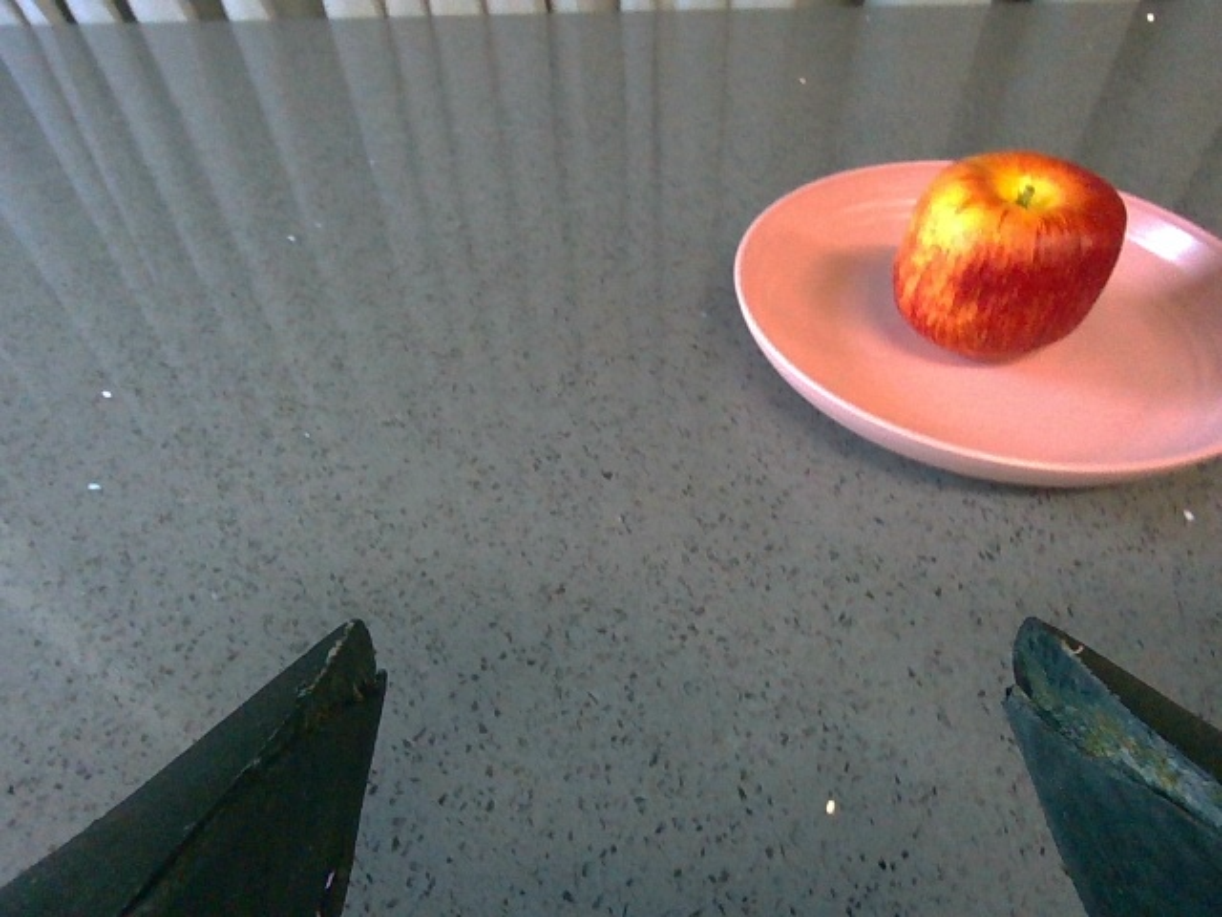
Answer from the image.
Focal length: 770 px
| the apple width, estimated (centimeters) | 6.7 |
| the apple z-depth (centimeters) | 24.5 |
